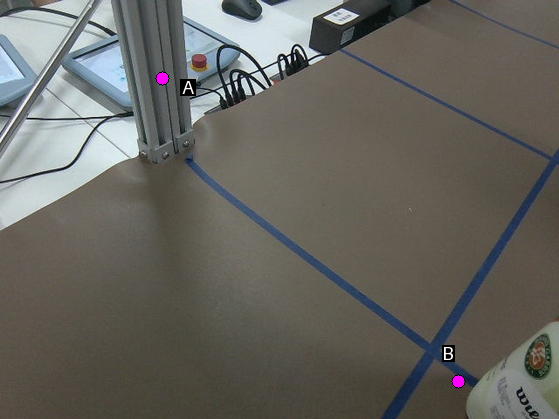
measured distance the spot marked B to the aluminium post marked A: 42.7 centimeters
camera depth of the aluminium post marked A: 44.5 centimeters
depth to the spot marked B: 37.1 centimeters
